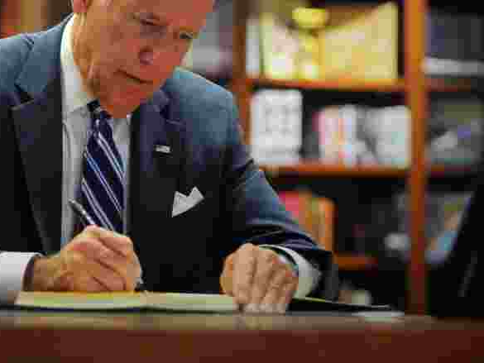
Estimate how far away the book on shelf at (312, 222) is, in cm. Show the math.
Endpoints: (279, 192), (334, 248)
Real span ~ 40.5 cm
Apparent span = sqrt((334 - 279)**2 + (248 - 192)**2) = 78 px
Focal length ~ 1160 px
Depth = focal length * real span / apparent span = 1160 * 40.5 / 78 = 602.3 cm
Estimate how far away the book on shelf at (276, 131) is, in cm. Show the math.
Endpoints: (276, 89), (276, 165)
Real span ~ 38.9 cm
Apparent span = 165 - 89 = 76 px
Depth = focal length * real span / apparent span = 1160 * 38.9 / 76 = 593.7 cm
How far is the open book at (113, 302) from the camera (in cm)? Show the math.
Endpoints: (16, 299), (236, 302)
Real span ~ 24.4 cm
Apparent span = sqrt((236 - 16)**2 + (302 - 299)**2) = 220 px
Depth = focal length * real span / apparent span = 1160 * 24.4 / 220 = 128.7 cm
